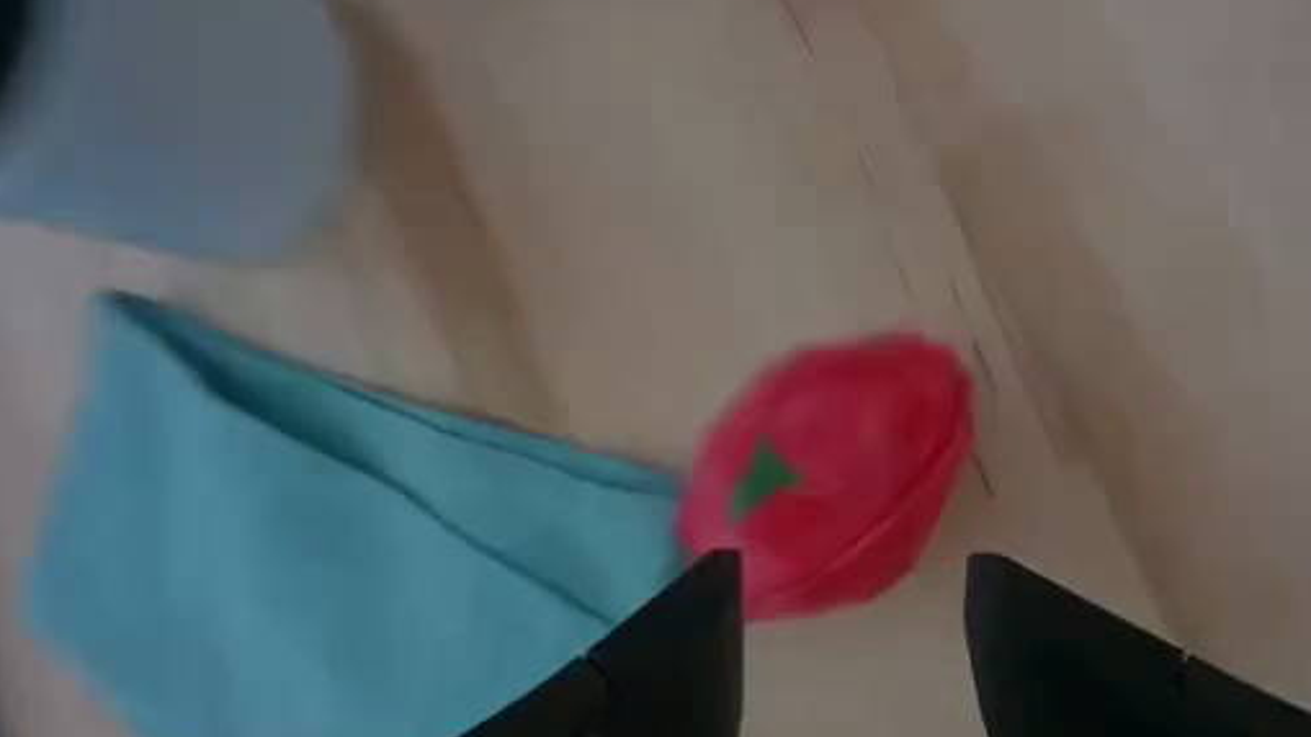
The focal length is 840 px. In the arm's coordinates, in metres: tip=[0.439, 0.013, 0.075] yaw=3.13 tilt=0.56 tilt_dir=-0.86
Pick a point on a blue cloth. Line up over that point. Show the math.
Blue cloth: at (312, 547)
Where the gripper would land: (968, 556)
Gap right in the picture ≈ -0.179 m
Gap up in the picture ≈ -0.001 m
Picture right, in the arm's axes = (cos(yaw), sin(yaw)) = (cos(3.13), sin(3.13)) = (-1.000, 0.012)
Picture up, in the arm's axes = (-sin(yaw), cos(yaw)) = (-0.012, -1.000)
Move = gap right × picture right + gap up × picture up = -0.179 × (-1.000, 0.012) + (-0.001) × (-0.012, -1.000) = (0.179, -0.001) m
Goal = tip + move = (0.439, 0.013) + (0.179, -0.001) = (0.618, 0.012) m
Distance to move = √(0.179² + (-0.001)²) = 0.179 m
Lined up already (within 0.02 m)? 0.179 ≥ 0.02, so no
